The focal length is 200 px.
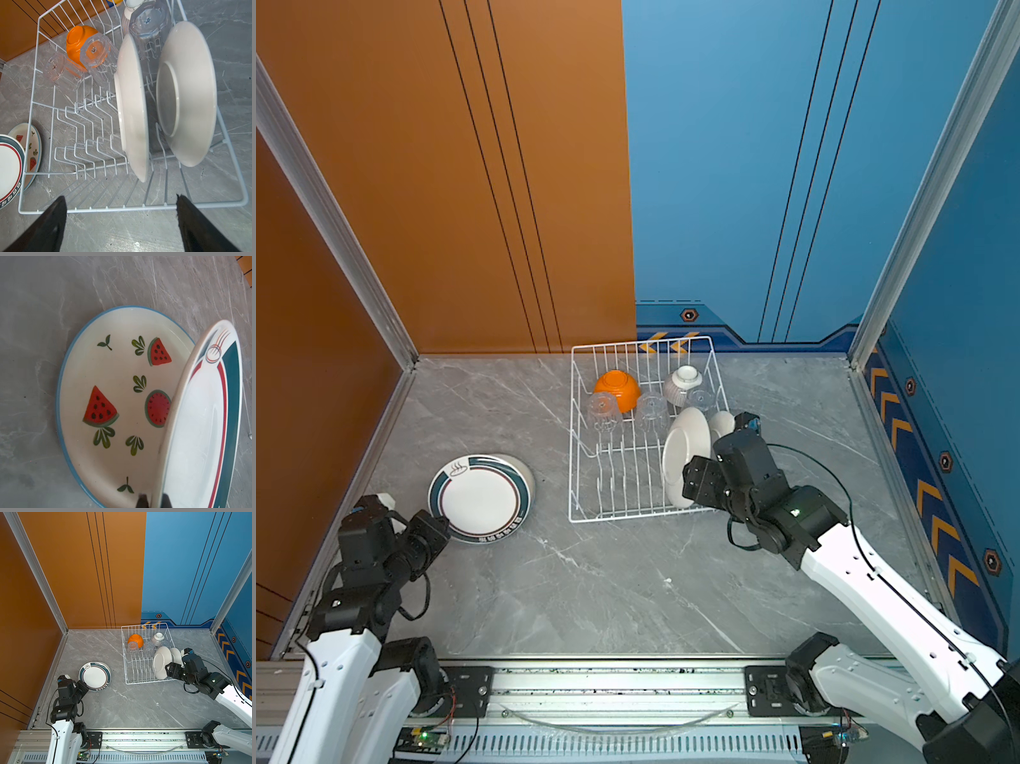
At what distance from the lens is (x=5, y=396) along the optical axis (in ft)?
0.540

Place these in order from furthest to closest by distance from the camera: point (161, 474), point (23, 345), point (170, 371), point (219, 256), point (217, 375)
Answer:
point (219, 256)
point (170, 371)
point (23, 345)
point (217, 375)
point (161, 474)

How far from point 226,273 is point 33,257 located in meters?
0.368

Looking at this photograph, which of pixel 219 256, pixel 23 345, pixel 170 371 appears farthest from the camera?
pixel 219 256

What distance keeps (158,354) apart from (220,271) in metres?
0.270

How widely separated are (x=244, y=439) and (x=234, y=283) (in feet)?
0.993

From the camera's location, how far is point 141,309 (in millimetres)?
226

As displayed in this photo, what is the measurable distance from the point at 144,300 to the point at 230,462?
20.5 cm

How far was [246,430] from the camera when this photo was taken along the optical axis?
0.332 meters

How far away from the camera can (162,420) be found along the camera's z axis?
0.747ft

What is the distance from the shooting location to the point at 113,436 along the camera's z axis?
19.2 centimetres

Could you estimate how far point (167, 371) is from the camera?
245 mm

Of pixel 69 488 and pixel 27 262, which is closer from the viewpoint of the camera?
pixel 69 488

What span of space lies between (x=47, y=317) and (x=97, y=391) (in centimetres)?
7.5

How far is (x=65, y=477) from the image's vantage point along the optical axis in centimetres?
17.3

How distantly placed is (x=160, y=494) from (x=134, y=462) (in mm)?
130

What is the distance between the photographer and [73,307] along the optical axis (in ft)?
0.681

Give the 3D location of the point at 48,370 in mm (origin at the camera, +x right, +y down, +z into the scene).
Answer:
(-64, -8, 183)

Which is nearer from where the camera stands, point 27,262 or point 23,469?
point 23,469

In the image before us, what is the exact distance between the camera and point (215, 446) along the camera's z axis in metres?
0.168

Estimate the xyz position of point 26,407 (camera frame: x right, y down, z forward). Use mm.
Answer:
(-76, 19, 169)

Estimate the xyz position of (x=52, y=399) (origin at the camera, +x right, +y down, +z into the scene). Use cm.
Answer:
(-6.0, 1.4, 18.0)

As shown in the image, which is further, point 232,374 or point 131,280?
point 131,280
